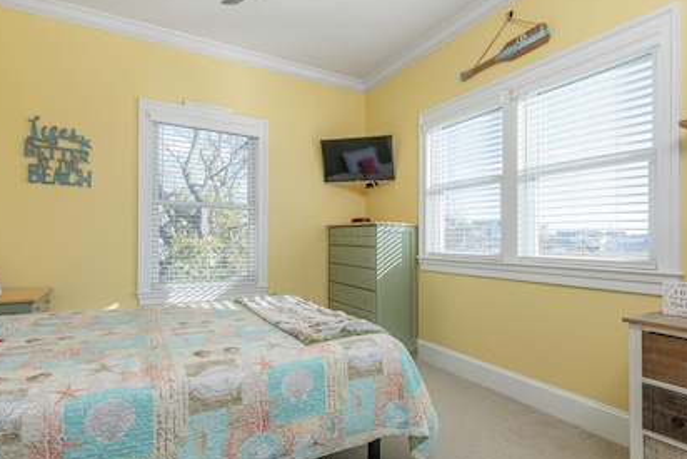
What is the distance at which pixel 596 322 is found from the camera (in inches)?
90.5

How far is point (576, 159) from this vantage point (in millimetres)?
2512

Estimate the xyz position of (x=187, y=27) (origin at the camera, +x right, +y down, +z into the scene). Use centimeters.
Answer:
(-130, -166, 355)

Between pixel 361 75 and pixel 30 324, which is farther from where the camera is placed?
pixel 361 75

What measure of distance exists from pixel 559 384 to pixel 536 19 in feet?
7.86

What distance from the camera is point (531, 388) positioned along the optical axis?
2.62m

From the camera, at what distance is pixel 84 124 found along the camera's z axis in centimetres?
330

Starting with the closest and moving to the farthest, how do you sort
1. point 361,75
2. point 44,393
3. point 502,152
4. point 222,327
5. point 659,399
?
1. point 44,393
2. point 659,399
3. point 222,327
4. point 502,152
5. point 361,75

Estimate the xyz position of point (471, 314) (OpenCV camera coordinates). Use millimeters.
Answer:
(1031, 701, 3161)

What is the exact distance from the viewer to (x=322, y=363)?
63.4 inches

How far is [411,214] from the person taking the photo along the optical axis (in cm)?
391

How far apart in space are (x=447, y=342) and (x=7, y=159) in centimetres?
370

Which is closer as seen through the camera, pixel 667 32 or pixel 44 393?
pixel 44 393

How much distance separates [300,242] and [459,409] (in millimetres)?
2288

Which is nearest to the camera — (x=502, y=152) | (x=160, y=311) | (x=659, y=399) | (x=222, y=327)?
(x=659, y=399)

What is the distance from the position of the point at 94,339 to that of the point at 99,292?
5.52ft

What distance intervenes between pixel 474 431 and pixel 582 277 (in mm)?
1127

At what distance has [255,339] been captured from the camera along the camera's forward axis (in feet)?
5.92

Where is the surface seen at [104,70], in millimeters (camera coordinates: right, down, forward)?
(-1928, -1253, 3397)

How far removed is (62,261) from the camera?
315cm

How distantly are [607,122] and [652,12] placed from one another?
55cm

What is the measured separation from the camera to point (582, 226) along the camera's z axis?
2.45m

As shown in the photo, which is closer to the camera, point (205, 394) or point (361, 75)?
point (205, 394)
